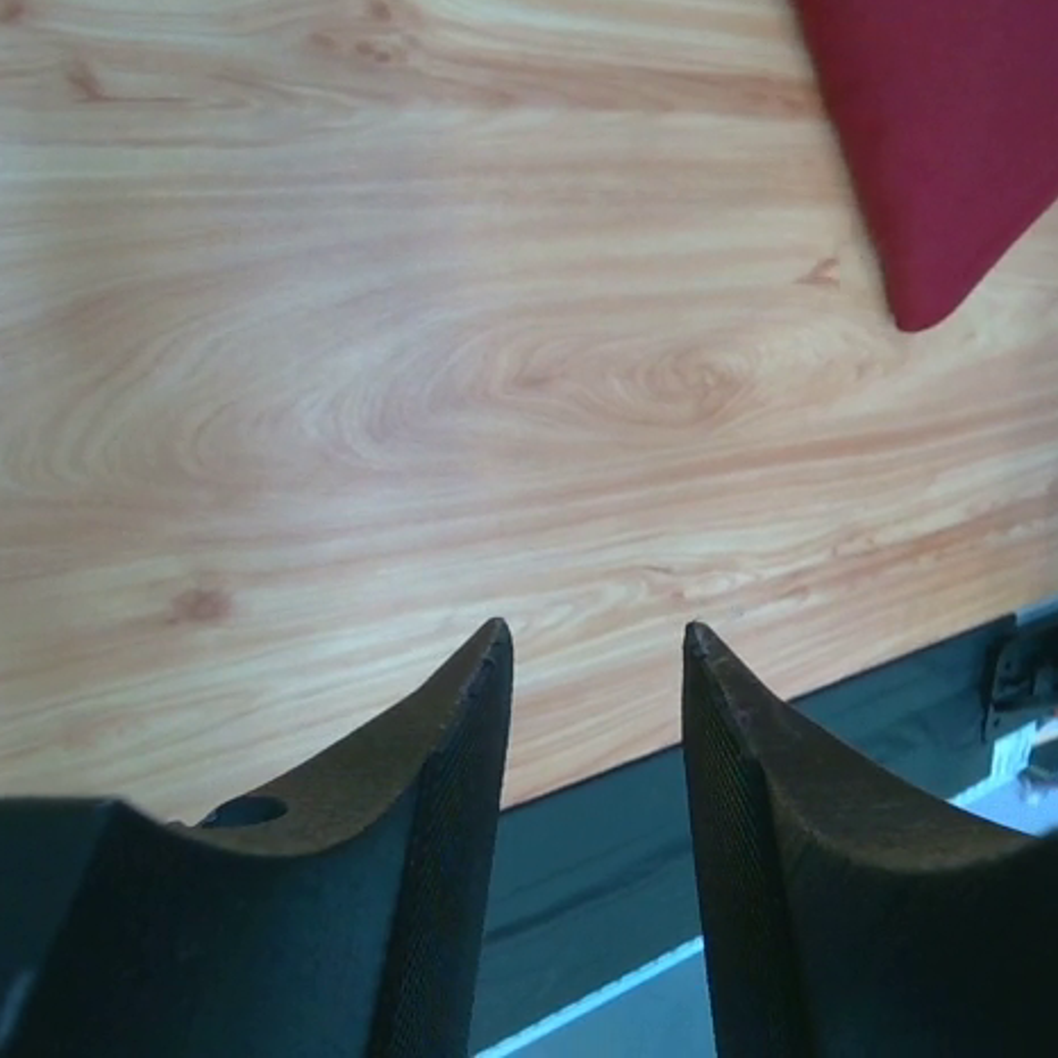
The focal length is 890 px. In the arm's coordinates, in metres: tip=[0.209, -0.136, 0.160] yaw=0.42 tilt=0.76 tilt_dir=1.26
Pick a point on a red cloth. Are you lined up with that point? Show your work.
Red cloth: pixel (977, 82)
Spot straight below the gripper: (333, 450)
Error right in the image ≈ 0.271 m
Error up in the image ≈ 0.123 m
Image right, in the arm's axes = (cos(yaw), sin(yaw)) = (cos(0.42), sin(0.42)) = (0.913, 0.408)
Image up, in the arm's axes = (-sin(yaw), cos(yaw)) = (-0.408, 0.913)
Move = error right × image right + error up × image up = 0.271 × (0.913, 0.408) + 0.123 × (-0.408, 0.913) = (0.197, 0.223) m
New position = tip + move = (0.209, -0.136) + (0.197, 0.223) = (0.406, 0.087) m
Length of the move = √(0.197² + 0.223²) = 0.298 m
Lined up (within 0.02 m)? 0.298 ≥ 0.02, so no
